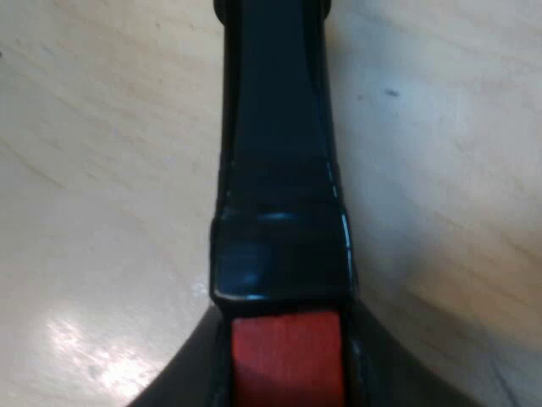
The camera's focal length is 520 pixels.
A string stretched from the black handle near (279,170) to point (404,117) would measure 7 centimeters.
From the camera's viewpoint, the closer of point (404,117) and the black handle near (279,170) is the black handle near (279,170).
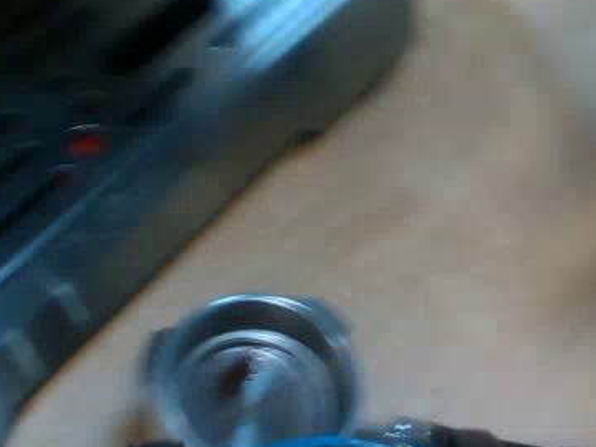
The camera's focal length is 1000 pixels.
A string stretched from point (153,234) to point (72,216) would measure 3 centimeters.
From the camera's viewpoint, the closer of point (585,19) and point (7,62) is point (7,62).
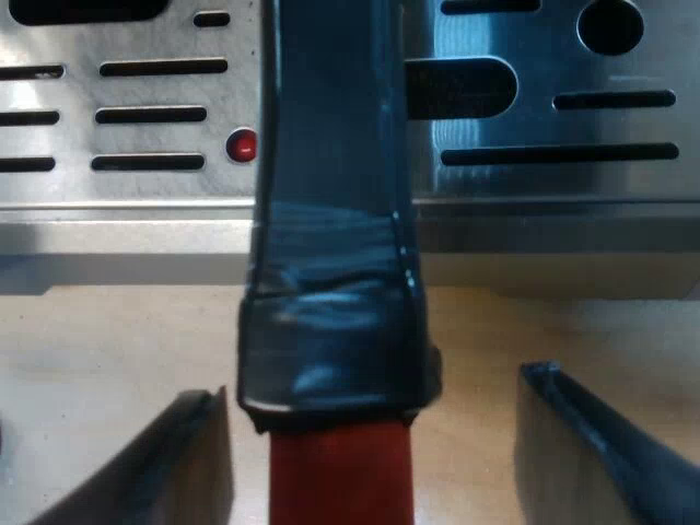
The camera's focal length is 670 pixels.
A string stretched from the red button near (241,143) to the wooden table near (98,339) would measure 11 centimeters.
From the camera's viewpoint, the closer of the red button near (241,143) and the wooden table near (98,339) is the red button.
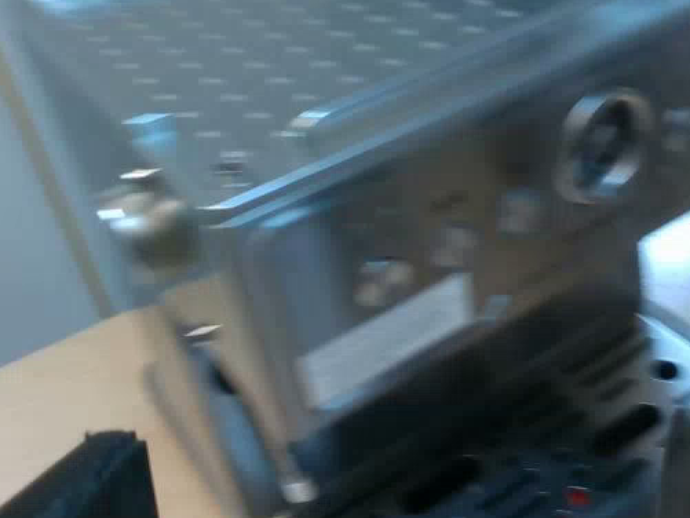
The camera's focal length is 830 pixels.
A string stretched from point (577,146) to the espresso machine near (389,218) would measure 8 centimeters.
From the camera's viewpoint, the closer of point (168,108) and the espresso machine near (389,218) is the espresso machine near (389,218).
